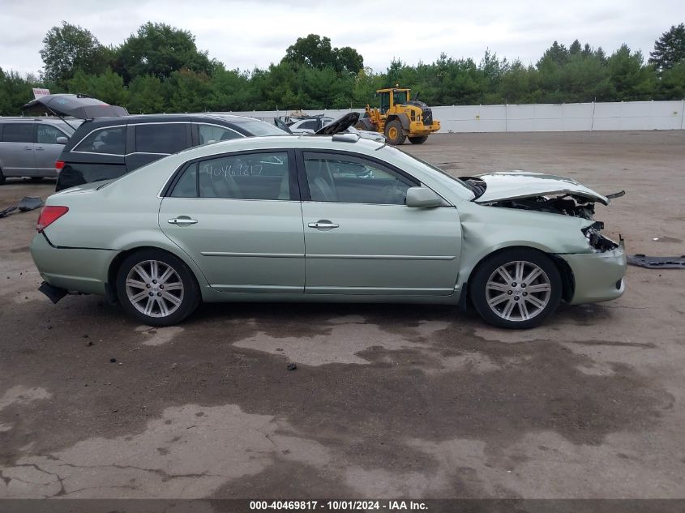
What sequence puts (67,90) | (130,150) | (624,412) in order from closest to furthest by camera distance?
(624,412)
(130,150)
(67,90)

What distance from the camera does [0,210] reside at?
12.2 meters

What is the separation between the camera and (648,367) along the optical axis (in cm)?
453

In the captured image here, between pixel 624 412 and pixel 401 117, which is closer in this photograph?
pixel 624 412

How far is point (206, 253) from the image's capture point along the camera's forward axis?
527 centimetres

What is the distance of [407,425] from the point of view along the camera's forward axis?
3.78 m

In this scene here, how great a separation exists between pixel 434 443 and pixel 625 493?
0.99 metres

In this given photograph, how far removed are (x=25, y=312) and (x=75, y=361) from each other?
1557 mm

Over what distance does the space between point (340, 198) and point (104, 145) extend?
5077 mm

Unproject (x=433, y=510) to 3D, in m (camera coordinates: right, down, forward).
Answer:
(0.43, 1.20, 3.01)

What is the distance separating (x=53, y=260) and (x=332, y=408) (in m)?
2.97

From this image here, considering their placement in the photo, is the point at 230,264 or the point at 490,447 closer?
the point at 490,447

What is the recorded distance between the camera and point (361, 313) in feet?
18.9

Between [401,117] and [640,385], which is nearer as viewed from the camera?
[640,385]

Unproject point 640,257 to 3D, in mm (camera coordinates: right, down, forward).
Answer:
(3459, 9, 7438)

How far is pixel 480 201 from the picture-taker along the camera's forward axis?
5.26 meters

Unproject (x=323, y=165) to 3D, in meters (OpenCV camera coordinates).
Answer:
(-0.16, -0.76, 5.36)

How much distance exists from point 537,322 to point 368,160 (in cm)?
192

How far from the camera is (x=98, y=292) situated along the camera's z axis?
5492mm

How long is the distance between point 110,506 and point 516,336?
130 inches

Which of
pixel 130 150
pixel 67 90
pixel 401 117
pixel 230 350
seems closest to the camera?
pixel 230 350

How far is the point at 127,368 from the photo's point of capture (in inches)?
185

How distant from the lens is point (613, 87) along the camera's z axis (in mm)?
54438
